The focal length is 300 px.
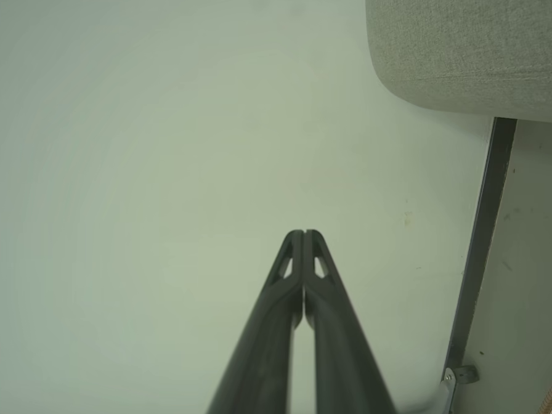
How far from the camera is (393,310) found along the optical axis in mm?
706

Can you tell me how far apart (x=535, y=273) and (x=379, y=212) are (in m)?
0.329

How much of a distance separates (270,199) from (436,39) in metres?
0.404

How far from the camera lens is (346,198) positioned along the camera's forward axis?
59.9 centimetres

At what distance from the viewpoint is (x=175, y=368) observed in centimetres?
74.8

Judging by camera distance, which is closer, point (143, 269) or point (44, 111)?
point (44, 111)

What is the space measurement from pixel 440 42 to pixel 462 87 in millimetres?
40

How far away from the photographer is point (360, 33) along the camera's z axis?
493 mm

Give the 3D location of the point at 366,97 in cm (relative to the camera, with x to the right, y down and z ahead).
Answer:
(15.9, -19.3, 53.0)

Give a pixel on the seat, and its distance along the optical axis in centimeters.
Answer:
[538,41], 15.0 centimeters

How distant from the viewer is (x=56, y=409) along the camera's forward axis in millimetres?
781

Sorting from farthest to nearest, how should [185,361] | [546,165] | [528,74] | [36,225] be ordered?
[185,361], [36,225], [546,165], [528,74]

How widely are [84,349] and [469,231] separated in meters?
0.913

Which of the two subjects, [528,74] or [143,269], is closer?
[528,74]

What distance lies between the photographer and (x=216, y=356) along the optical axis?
0.741 meters

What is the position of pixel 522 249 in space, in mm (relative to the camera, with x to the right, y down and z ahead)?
(505, 85, 552)

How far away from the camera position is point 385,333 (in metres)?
0.732

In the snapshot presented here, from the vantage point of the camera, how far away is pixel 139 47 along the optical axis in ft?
1.654
